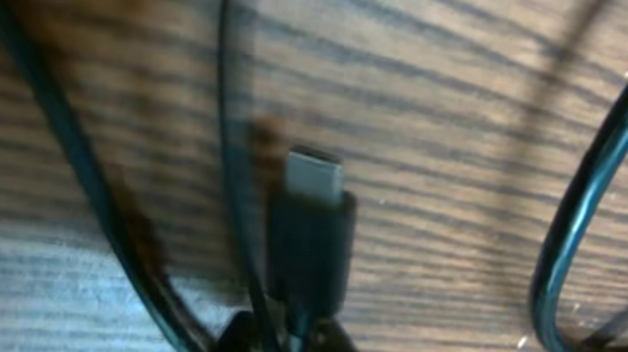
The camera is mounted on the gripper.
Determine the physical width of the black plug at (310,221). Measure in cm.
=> About 1.4cm.
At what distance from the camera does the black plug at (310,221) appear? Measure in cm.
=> I'd say 9.2cm.
